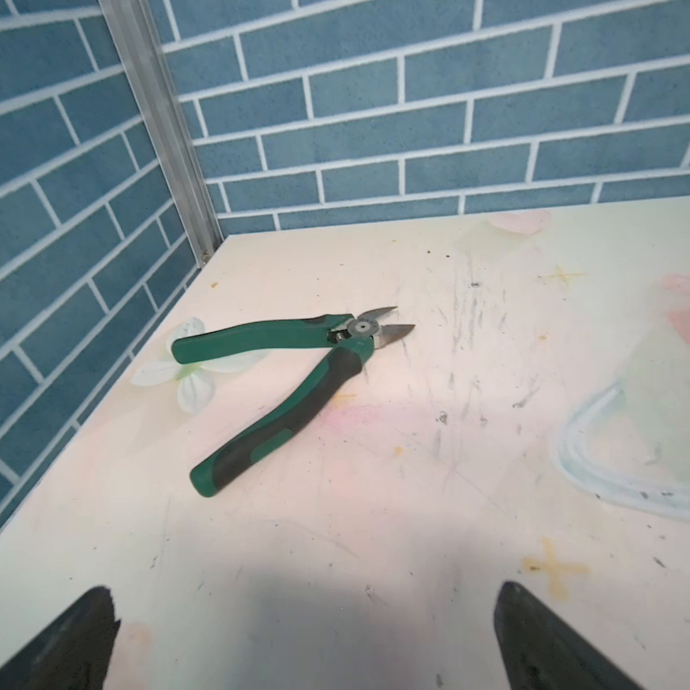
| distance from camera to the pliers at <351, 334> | 27 cm. |
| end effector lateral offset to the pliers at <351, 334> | 3 cm to the right. |
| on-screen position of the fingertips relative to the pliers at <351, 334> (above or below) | Below. |
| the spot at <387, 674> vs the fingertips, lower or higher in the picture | Lower. |
